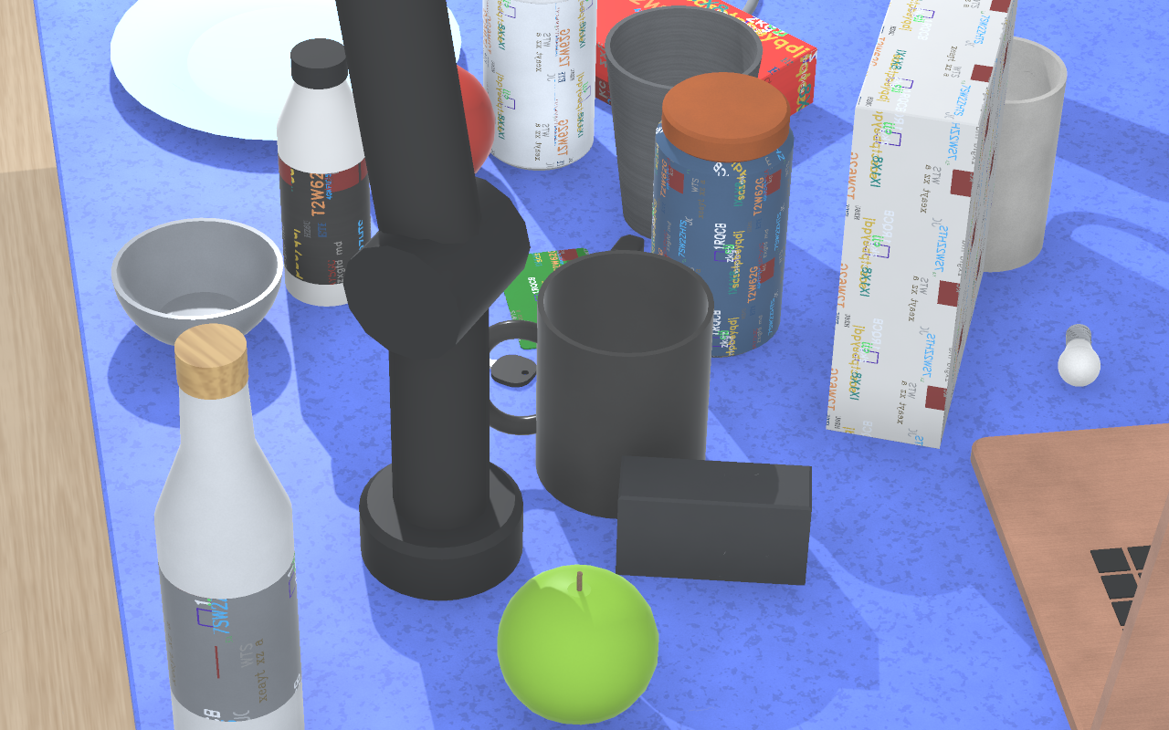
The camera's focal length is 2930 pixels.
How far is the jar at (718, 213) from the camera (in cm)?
154.1
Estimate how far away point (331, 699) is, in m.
1.383
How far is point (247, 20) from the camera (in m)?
1.848
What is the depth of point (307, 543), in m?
1.469
